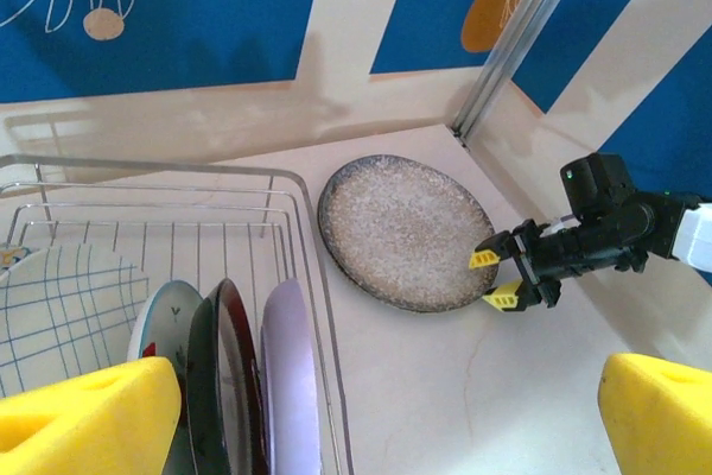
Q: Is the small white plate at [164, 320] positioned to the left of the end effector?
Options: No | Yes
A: Yes
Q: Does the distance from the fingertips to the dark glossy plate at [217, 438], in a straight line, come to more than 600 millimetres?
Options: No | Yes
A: No
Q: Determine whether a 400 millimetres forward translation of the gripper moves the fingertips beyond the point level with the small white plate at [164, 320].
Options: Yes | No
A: Yes
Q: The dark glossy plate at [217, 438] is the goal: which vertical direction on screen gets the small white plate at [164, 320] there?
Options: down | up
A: down
